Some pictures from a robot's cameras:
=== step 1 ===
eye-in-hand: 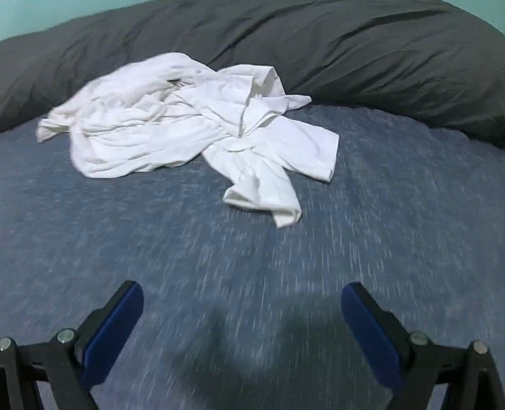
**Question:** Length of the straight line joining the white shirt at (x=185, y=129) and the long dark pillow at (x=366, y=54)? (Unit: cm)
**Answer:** 29.6 cm.

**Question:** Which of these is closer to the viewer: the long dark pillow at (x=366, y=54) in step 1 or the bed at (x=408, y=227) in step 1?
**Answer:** The bed.

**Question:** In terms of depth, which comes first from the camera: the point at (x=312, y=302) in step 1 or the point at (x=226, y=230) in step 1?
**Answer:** The point at (x=312, y=302) in step 1.

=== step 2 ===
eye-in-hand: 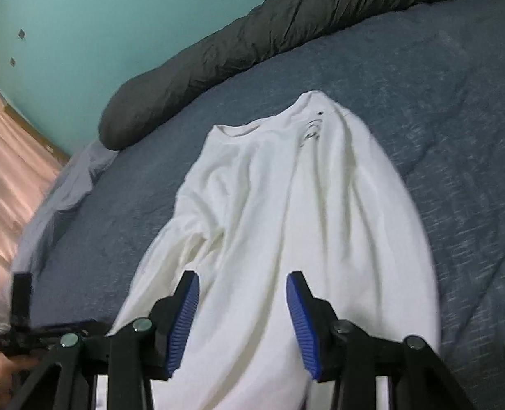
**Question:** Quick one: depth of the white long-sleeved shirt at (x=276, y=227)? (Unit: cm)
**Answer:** 26.3 cm.

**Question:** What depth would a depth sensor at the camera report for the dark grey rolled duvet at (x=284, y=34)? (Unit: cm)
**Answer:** 70.4 cm.

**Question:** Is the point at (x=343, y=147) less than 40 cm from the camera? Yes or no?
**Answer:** Yes.

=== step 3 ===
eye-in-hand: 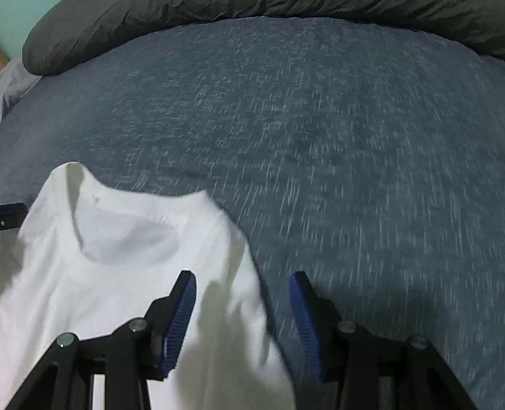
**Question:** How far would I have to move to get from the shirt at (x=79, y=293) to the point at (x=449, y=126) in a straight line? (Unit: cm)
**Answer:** 39.3 cm.

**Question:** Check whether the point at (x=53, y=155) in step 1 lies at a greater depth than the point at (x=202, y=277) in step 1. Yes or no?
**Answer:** Yes.

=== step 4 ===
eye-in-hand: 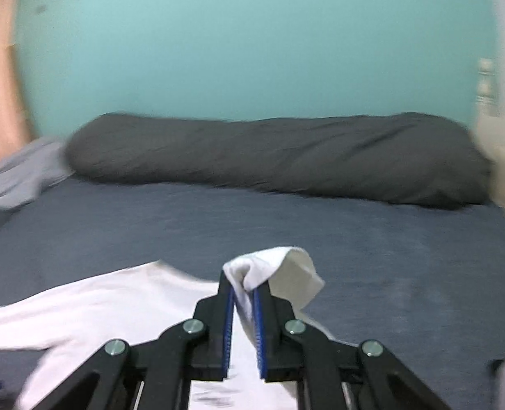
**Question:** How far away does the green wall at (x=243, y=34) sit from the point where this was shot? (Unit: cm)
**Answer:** 78.9 cm.

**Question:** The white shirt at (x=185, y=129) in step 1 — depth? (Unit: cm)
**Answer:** 32.7 cm.

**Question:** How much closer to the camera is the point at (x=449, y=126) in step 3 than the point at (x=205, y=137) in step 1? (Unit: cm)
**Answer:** 11.6 cm.

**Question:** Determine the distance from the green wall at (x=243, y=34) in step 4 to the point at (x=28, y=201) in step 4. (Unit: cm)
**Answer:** 117.7 cm.

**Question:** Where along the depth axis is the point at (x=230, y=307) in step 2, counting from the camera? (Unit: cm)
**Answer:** 22.7 cm.

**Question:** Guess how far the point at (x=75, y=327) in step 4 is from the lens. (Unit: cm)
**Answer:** 37.9 cm.

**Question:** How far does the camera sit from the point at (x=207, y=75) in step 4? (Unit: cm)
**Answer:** 90.3 cm.

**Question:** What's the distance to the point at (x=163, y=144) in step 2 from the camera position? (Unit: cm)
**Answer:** 77.0 cm.

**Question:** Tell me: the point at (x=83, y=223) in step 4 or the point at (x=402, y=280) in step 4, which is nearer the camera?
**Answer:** The point at (x=402, y=280) in step 4.

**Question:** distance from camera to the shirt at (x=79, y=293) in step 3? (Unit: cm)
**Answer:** 15.9 cm.

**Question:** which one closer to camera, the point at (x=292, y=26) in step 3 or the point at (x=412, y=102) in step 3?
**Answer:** The point at (x=412, y=102) in step 3.

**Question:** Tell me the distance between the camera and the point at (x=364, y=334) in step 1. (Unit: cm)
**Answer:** 8.8 cm.

